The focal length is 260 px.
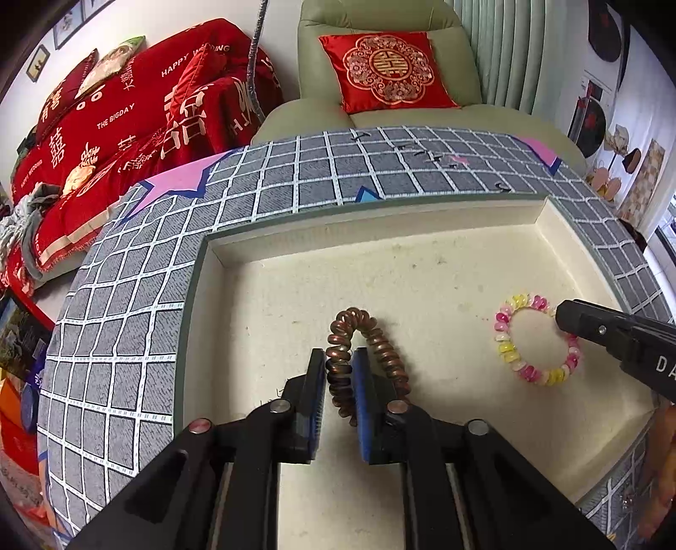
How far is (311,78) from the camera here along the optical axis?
74.7 cm

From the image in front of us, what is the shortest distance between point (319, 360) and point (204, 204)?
230 mm

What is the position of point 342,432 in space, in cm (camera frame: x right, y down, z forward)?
(0.1, 7.0, 11.6)

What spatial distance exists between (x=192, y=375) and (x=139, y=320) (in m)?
0.101

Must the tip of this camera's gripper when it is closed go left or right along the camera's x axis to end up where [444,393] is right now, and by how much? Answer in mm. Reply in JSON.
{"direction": "right", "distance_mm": 55}

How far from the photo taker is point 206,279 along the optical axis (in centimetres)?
15.2

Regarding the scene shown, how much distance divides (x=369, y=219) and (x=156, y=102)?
1.437 meters

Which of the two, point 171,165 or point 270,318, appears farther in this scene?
point 171,165

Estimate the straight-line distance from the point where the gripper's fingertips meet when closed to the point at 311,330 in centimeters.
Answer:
2.8

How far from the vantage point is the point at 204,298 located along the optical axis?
0.146m

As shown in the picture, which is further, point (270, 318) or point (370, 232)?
point (370, 232)

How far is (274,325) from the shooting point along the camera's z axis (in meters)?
0.154

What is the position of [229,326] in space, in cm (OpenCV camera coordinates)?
(-7.1, 2.4, 15.4)

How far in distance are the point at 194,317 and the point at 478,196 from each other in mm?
213

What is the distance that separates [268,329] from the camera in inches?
6.02

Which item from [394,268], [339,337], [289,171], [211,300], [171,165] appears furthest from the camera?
[171,165]

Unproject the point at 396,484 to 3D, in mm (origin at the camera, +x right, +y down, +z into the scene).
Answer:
(26, 93, 98)

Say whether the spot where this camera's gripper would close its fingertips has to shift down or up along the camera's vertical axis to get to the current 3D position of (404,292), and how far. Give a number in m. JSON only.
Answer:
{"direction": "up", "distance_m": 0.033}

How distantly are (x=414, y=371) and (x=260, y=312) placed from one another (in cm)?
9.9

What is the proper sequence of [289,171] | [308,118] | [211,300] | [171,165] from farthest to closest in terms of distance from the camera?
[171,165], [308,118], [289,171], [211,300]

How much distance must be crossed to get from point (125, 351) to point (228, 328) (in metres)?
0.101

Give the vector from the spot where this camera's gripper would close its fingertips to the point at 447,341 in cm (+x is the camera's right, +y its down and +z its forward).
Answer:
(6.2, -0.5, 0.9)

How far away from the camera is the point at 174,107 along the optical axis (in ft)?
1.976

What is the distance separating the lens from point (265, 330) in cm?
15.2

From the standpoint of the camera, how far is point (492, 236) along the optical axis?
0.613ft

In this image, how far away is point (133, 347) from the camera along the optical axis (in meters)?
0.151

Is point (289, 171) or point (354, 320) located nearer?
point (354, 320)
